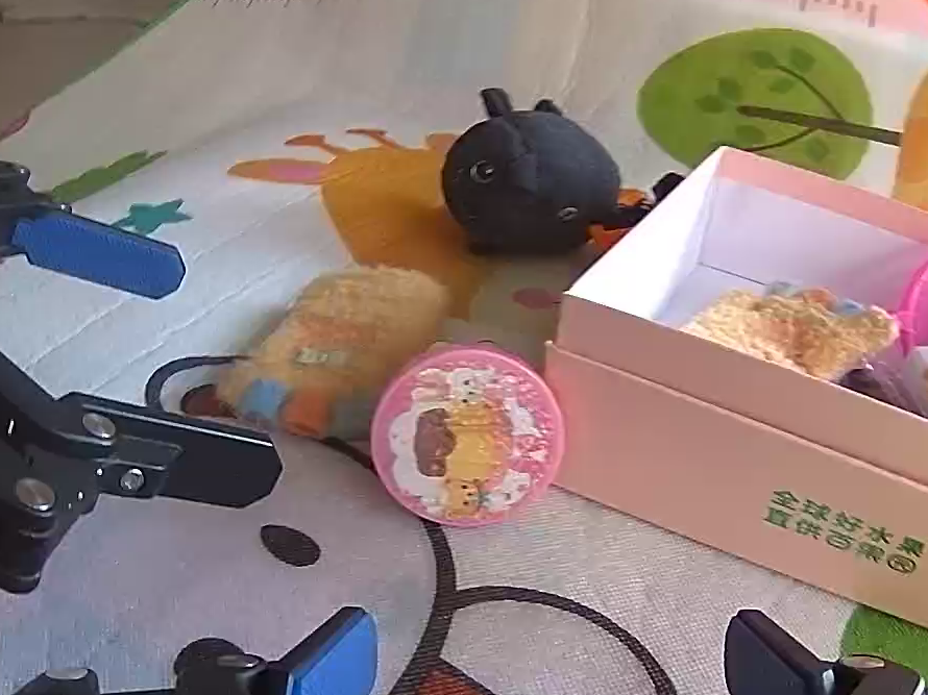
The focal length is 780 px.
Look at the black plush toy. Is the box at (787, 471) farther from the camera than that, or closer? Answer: closer
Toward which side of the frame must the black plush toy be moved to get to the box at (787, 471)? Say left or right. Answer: right
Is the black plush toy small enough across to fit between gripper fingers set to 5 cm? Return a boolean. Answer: false
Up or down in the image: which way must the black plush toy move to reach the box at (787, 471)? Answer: down
